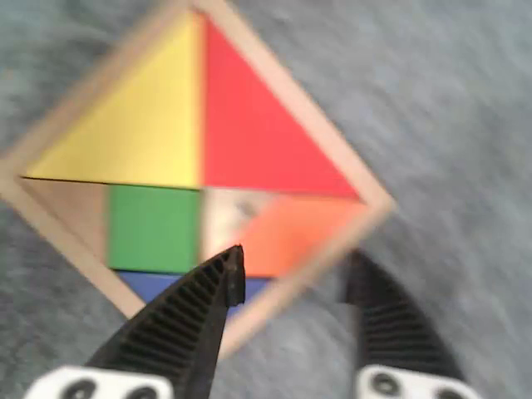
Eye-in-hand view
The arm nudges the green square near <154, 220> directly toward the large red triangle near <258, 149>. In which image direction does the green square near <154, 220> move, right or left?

Right

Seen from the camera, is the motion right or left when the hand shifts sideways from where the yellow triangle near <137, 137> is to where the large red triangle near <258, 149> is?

Right

